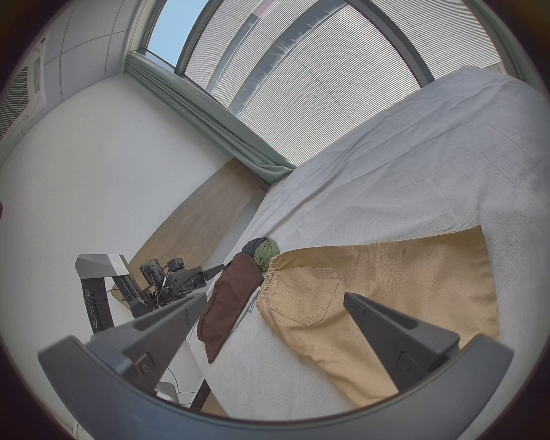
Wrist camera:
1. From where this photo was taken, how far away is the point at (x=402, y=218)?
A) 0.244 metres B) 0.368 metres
A
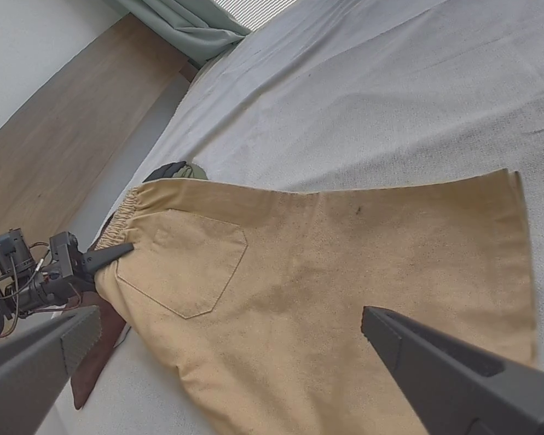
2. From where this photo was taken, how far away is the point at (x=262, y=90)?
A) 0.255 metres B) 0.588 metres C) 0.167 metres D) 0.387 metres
B
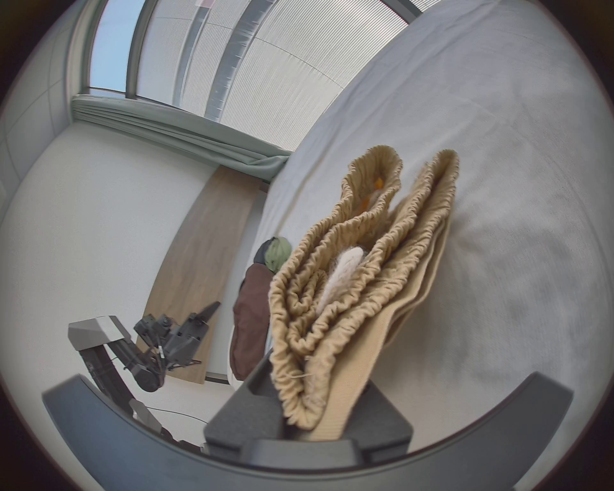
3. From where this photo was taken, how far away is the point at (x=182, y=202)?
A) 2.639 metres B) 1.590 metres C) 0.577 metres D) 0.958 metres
D
